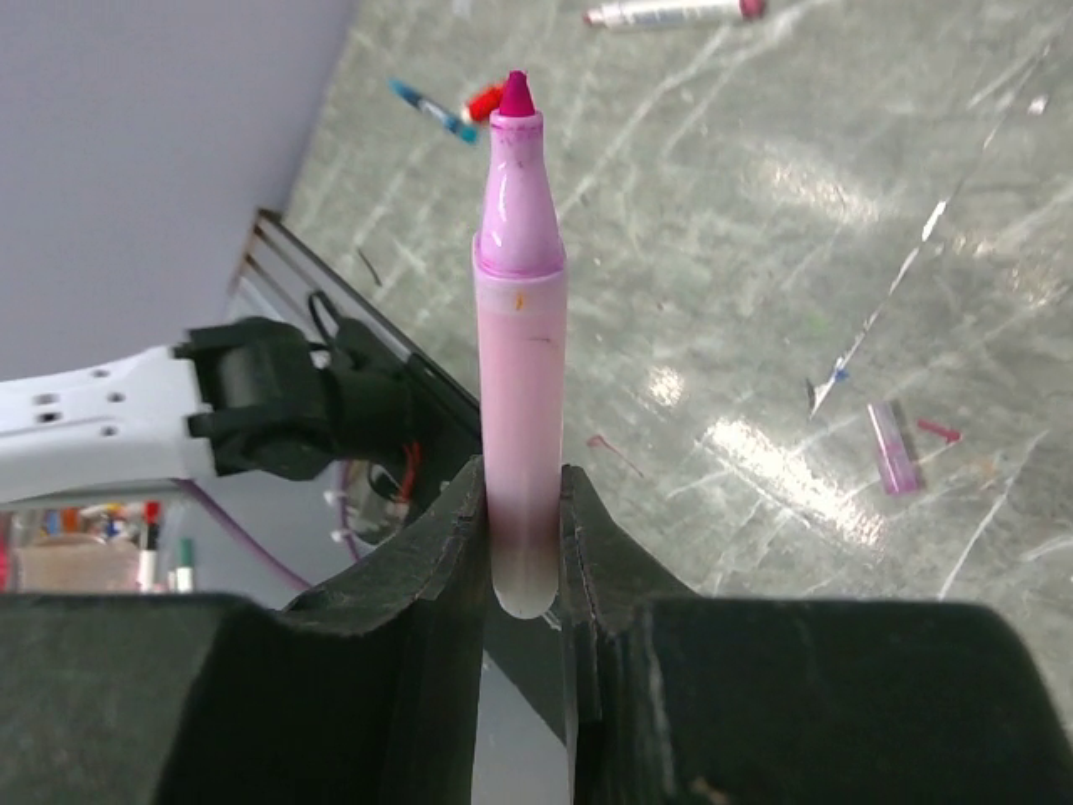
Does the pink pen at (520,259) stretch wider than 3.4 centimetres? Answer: No.
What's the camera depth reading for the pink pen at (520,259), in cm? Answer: 9.4 centimetres.
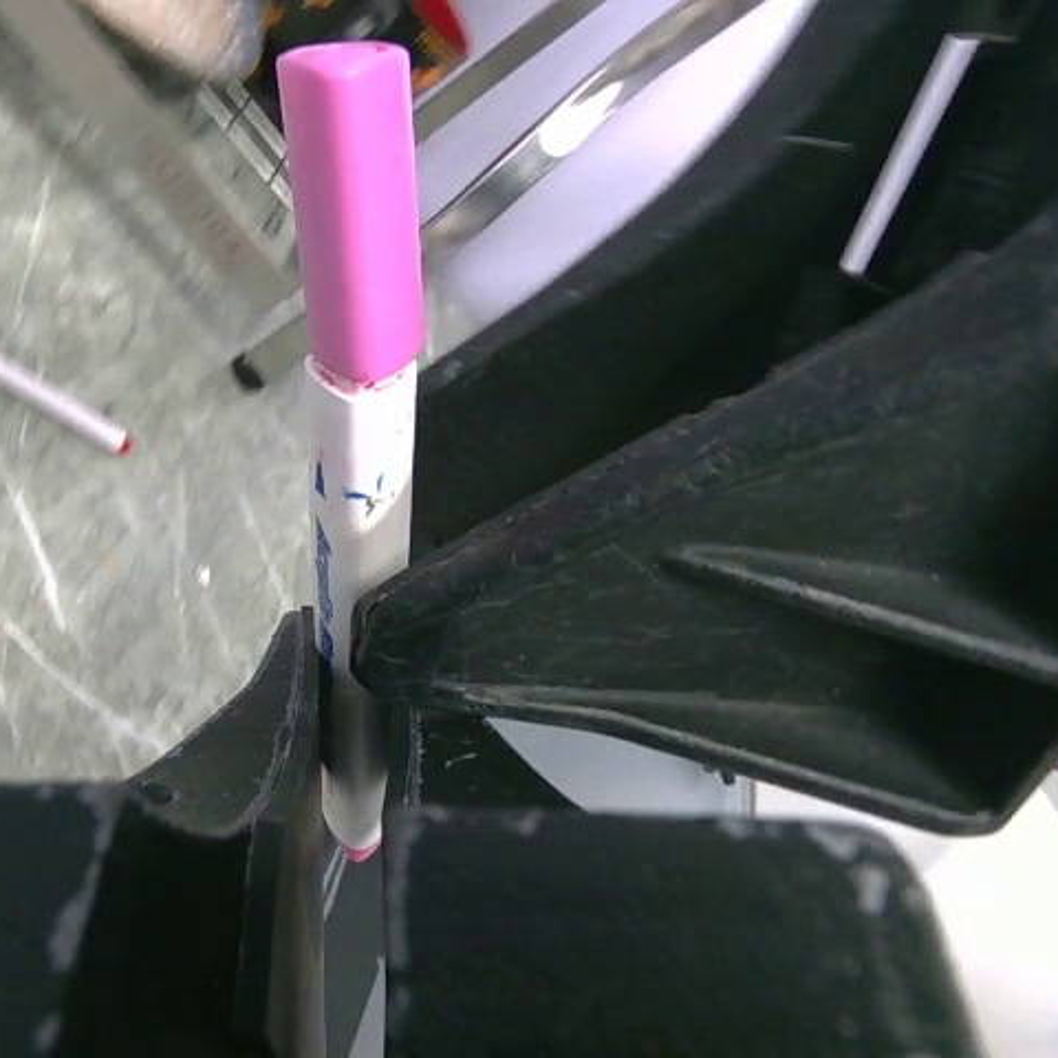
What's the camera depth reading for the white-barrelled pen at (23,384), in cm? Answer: 36.0 centimetres.
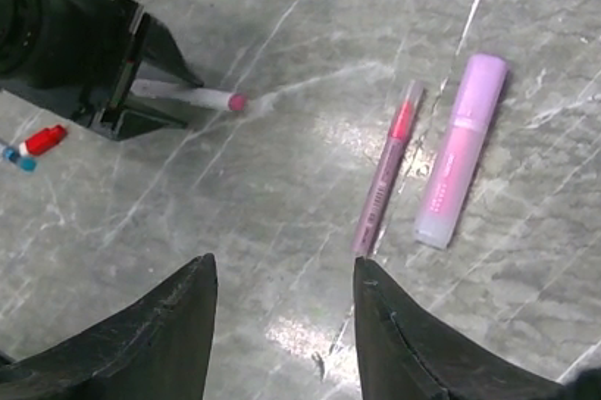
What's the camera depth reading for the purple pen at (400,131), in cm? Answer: 36.2 centimetres.
